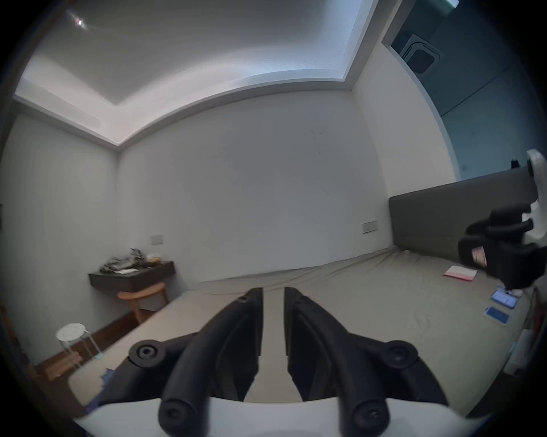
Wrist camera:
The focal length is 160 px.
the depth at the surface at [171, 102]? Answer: approx. 4.5 ft
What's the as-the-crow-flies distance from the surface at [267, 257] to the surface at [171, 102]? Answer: approx. 7.0 ft
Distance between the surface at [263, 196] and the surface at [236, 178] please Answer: approx. 1.0 ft
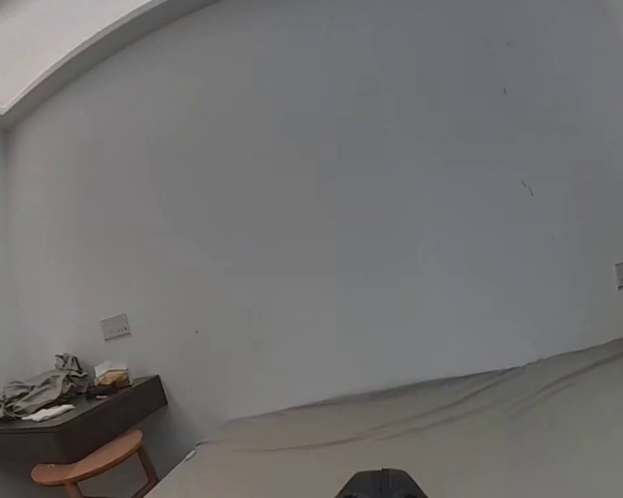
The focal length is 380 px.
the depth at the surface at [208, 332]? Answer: approx. 4.9 ft
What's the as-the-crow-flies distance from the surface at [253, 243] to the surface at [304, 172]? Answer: approx. 1.1 ft
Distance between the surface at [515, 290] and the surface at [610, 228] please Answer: approx. 1.6 ft
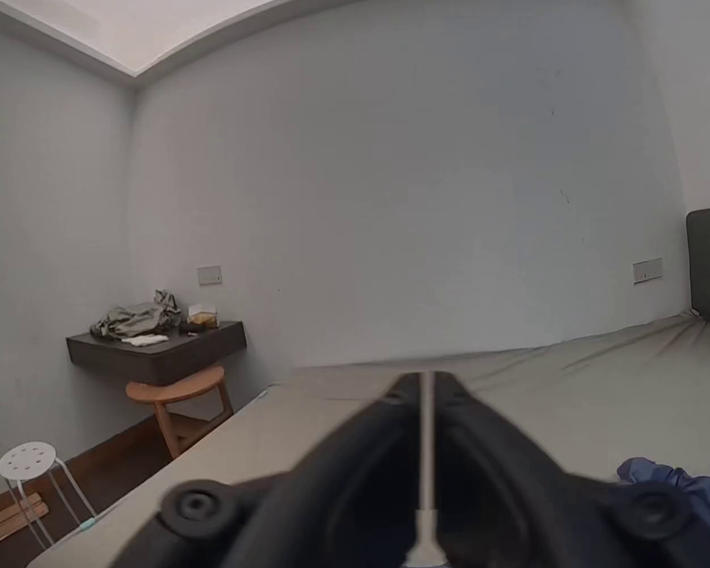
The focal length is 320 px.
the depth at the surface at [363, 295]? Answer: approx. 4.8 ft
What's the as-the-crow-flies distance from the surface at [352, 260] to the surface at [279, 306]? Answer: approx. 1.5 ft
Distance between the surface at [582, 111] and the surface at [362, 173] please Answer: approx. 3.5 ft
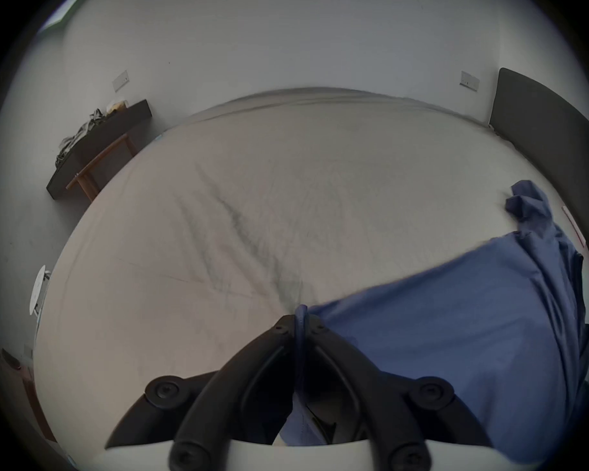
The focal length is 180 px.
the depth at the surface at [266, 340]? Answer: approx. 0.3 ft
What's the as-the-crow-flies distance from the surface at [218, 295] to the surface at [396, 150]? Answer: approx. 1.2 ft
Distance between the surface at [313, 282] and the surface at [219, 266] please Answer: approx. 0.3 ft
